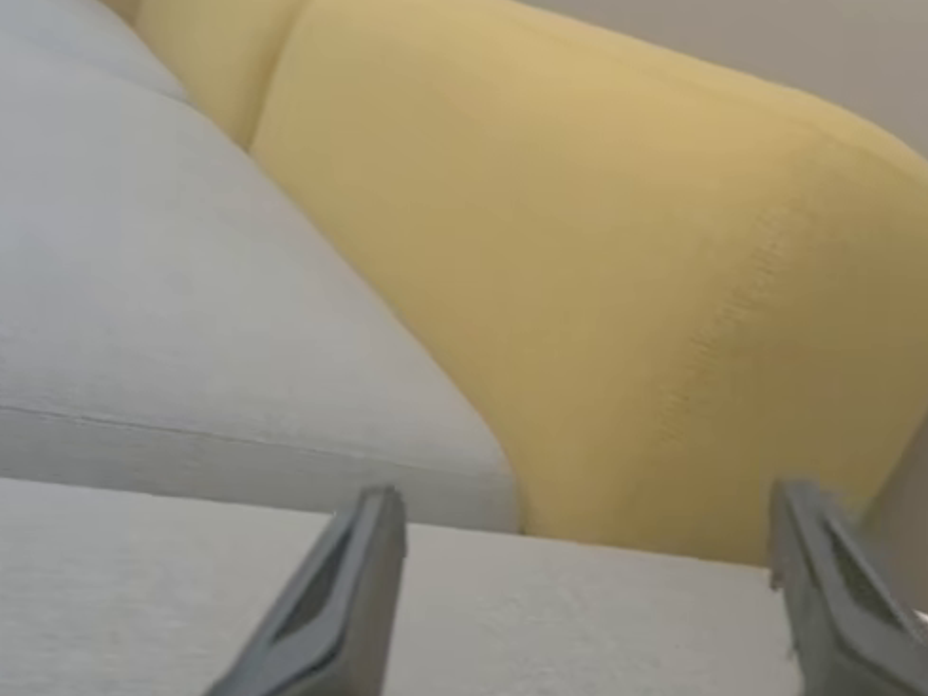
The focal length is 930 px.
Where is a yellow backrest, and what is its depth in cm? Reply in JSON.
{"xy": [665, 251], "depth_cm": 69.3}
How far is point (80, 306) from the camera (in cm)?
55.4
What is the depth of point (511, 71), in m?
0.915
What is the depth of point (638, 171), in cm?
73.7
